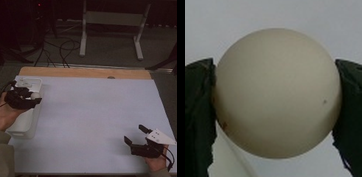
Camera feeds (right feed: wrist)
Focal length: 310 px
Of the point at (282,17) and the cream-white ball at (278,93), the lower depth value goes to the cream-white ball at (278,93).
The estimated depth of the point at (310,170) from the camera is 24.2 centimeters.
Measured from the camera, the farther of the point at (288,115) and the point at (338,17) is the point at (338,17).
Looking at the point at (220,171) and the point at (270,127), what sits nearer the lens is the point at (270,127).
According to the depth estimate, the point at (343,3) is 30.4 centimeters from the camera.
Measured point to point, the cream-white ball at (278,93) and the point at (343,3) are 25.4 centimeters apart.
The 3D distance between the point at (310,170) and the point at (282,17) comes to 14.4 centimeters.
